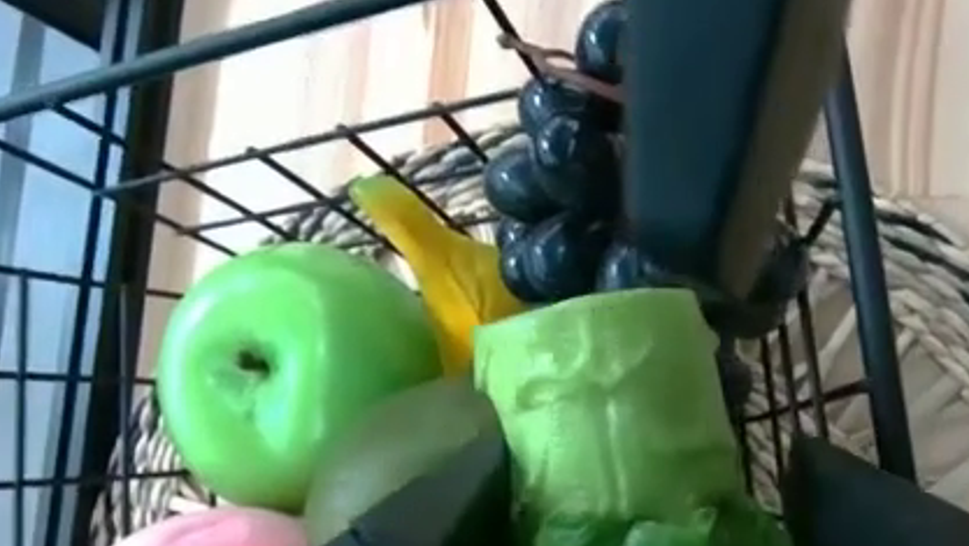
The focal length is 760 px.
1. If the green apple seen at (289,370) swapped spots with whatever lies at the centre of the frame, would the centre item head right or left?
left
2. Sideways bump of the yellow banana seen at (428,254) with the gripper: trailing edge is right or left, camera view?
right
